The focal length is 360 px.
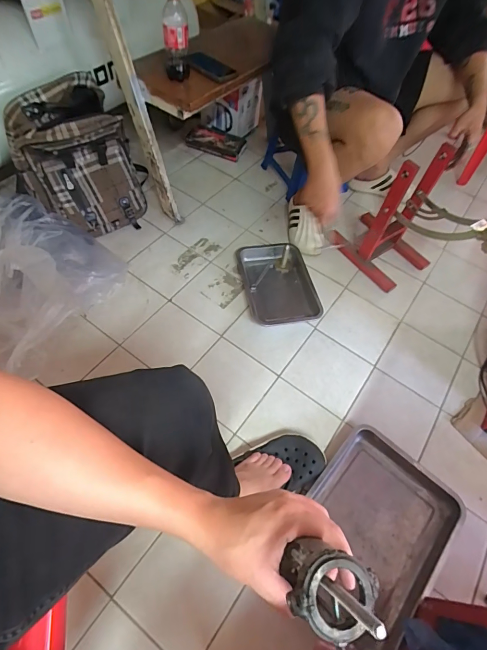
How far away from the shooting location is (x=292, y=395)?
3.093 ft

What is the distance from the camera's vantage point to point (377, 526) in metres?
0.80

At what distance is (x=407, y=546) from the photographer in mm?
777

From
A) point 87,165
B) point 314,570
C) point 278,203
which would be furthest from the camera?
point 278,203

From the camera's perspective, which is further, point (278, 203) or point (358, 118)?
point (278, 203)

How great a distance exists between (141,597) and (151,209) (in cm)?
105.1

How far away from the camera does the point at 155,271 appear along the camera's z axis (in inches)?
43.61

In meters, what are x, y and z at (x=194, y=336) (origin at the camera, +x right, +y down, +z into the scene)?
(-0.137, 0.031, 1.005)

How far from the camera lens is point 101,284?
98.3 centimetres

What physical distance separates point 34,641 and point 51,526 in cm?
16.8

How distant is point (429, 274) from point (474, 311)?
171 mm

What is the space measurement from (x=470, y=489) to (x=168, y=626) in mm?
714

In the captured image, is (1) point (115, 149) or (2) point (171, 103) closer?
(2) point (171, 103)

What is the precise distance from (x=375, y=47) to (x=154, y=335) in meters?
0.90

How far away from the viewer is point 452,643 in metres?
0.58

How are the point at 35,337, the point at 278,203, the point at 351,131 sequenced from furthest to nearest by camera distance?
1. the point at 278,203
2. the point at 351,131
3. the point at 35,337

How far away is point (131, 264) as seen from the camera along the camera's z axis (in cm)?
110.0

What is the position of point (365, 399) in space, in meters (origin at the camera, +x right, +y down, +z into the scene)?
(0.320, 0.194, 0.944)

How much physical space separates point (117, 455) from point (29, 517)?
0.09 metres

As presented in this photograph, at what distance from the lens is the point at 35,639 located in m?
0.38

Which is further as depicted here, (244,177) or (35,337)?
(244,177)

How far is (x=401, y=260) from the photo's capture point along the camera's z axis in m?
1.19

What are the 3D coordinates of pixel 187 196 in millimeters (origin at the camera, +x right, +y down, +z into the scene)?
(-197, -448, 1262)
